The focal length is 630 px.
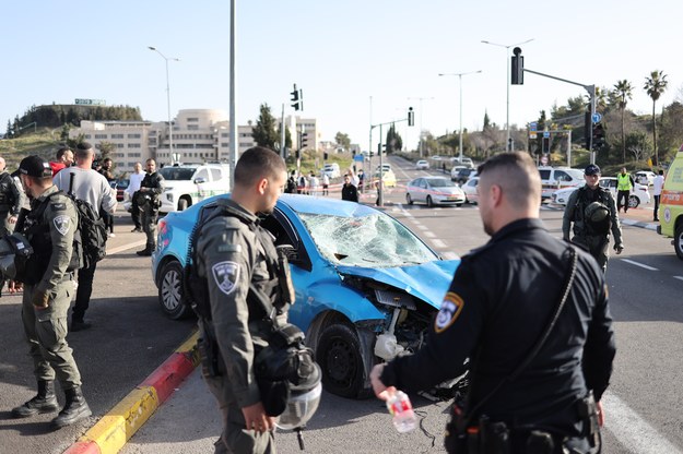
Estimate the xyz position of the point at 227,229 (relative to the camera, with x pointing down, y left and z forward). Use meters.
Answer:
(0.01, 0.47, 2.61)

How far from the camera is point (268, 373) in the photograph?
2568 millimetres

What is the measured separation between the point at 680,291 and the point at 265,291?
8782 mm

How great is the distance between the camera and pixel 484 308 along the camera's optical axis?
2.05m

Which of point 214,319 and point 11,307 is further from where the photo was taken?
point 11,307

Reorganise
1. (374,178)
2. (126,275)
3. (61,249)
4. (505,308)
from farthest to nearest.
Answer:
1. (374,178)
2. (126,275)
3. (61,249)
4. (505,308)

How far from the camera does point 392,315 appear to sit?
16.1 ft

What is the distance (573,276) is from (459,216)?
22410mm

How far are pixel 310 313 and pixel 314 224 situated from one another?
0.95m

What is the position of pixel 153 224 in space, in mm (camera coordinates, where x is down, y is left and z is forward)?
(-52, 3600, 12000)

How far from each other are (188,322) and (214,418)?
2.60m

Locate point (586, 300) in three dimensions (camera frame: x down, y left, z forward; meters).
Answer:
(0.26, -0.85, 2.17)

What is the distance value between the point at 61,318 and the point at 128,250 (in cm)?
919

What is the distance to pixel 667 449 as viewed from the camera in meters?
4.13

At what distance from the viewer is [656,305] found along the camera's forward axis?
8.62 meters

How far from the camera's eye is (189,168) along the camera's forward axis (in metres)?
22.4

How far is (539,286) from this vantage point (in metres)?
2.06

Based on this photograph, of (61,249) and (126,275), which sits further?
(126,275)

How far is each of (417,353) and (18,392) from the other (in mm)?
3879

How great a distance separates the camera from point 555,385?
2129 mm

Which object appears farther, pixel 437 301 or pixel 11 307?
pixel 11 307

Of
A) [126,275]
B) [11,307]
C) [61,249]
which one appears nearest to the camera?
[61,249]

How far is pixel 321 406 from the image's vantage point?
4.91 metres
